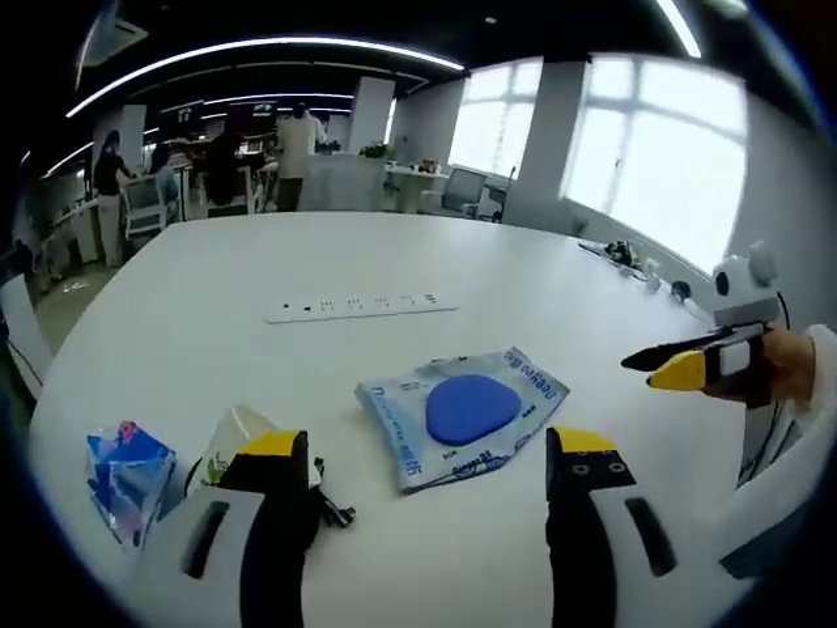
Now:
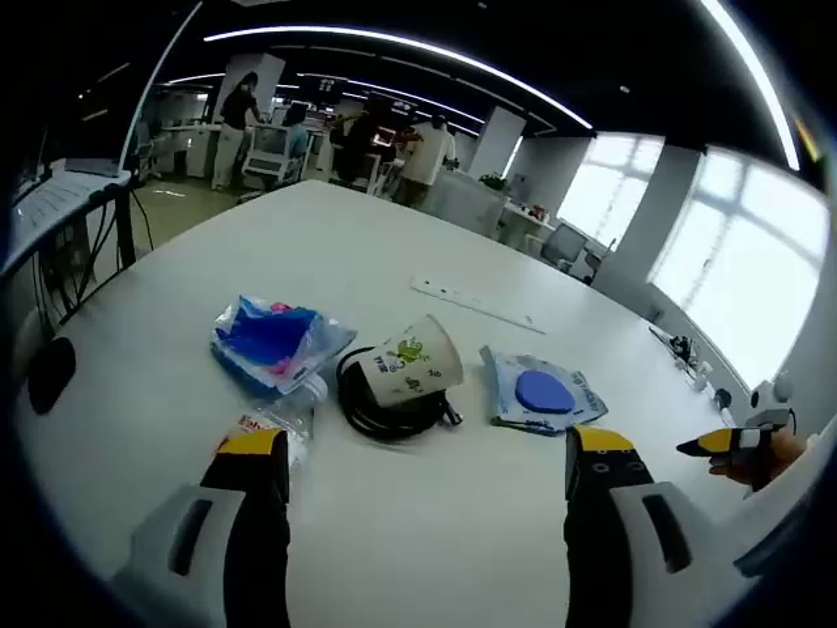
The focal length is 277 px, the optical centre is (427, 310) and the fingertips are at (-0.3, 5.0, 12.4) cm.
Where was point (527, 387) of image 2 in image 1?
[442, 414]
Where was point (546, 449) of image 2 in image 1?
[490, 491]
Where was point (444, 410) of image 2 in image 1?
[326, 510]
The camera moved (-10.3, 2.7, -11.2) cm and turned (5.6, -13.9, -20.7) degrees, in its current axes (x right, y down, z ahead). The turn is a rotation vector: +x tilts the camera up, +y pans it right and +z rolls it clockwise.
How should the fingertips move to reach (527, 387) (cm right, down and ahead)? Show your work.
Same point in image 1: (442, 414)
Lens distortion: small
Without the rotation = (442, 414) rotated by (-5.6, 13.9, 20.7) degrees = (466, 460)
Parallax in y = 460 - 387 = 73 px
Pixels from centre = 460 - 310 = 150 px
Depth = (focal length × move down - pixels from centre × move ahead) / parallax = (277 × 2.7 - 150 × (-11.2)) / 73 = (747.9 - (-1680)) / 73 = 2427.9 / 73 = 33.3 cm
Right of the camera ≈ 13.0 cm
Down from the camera ≈ 10.1 cm
From the fingertips = (right, down, depth) - fingertips = (13.0, 10.1, 33.3) - (-0.3, 5.0, 12.4) = (13.3, 5.1, 20.9) cm
Is that point where the fingertips would close? no
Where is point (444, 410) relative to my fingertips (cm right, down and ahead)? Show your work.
Same point in image 1: (326, 510)
Lens distortion: too large to triangulate
Depth ≈ 26.3 cm
Right of the camera ≈ 1.6 cm
Down from the camera ≈ 10.0 cm
From the fingertips = (right, down, depth) - fingertips = (1.6, 10.0, 26.3) - (-0.3, 5.0, 12.4) = (1.9, 5.0, 13.9) cm
Is that point where the fingertips would close? no
